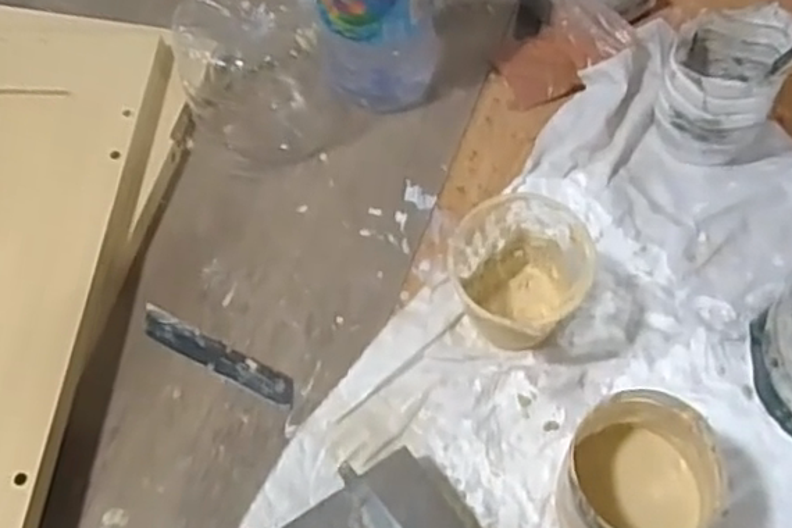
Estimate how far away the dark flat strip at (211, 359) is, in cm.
44.1
